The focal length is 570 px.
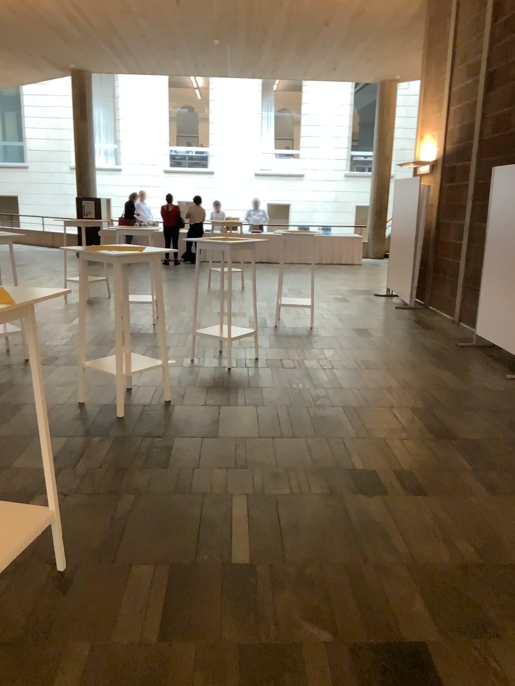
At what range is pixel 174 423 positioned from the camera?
3.99 meters

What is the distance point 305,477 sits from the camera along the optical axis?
327 cm

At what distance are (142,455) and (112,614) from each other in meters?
1.40

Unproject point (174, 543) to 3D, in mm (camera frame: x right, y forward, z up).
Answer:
(-384, 2600, -926)

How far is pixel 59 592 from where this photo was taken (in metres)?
2.26

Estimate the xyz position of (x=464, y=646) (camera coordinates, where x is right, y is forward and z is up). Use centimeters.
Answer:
(74, 204, -109)

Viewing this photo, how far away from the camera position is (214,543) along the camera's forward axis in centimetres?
261

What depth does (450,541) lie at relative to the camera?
268 cm

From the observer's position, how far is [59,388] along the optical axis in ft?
15.3

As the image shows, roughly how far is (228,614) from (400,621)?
648 millimetres

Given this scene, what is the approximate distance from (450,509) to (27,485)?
2.26 m

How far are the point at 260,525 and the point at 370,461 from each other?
3.30 feet

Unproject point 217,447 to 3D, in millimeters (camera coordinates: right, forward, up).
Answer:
(-263, 3629, -678)

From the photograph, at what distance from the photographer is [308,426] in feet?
13.2

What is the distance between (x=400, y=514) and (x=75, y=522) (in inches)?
63.2

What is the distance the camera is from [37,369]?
212 cm

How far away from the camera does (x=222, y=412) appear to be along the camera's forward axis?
13.8ft
